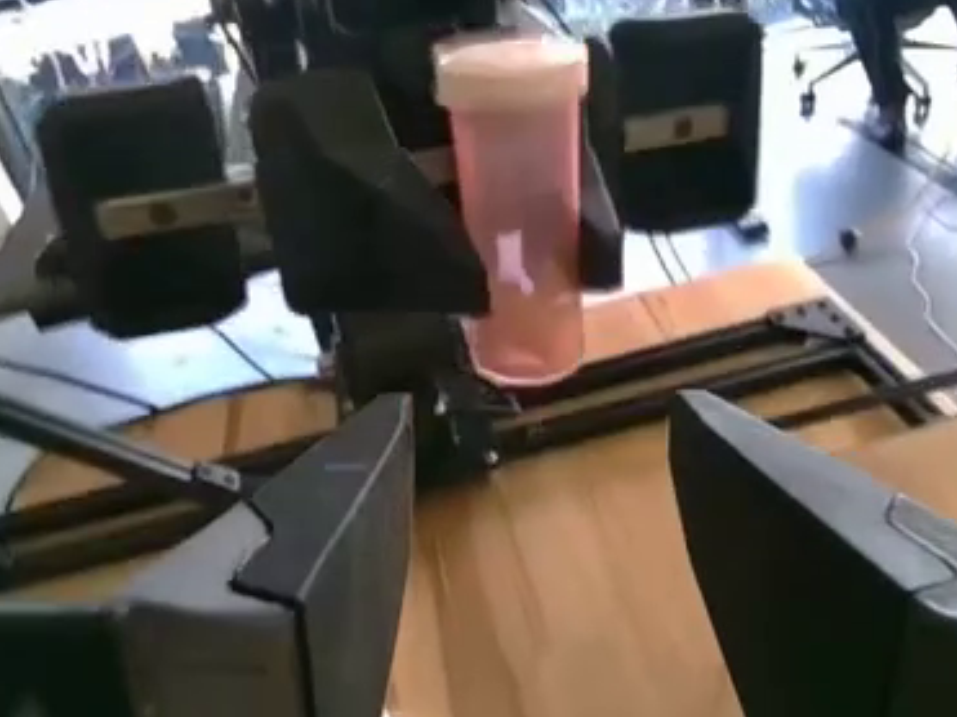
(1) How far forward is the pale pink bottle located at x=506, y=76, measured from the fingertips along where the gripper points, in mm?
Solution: It's 47 mm.
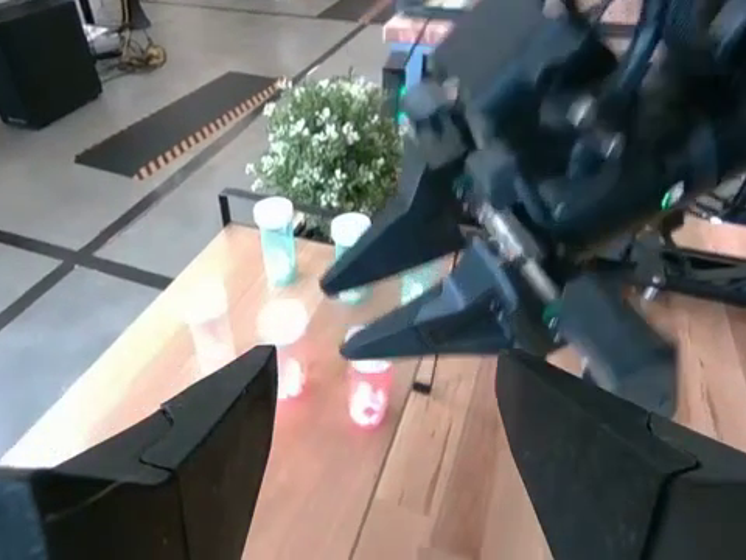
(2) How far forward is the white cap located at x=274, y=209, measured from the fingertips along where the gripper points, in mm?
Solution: It's 250 mm.
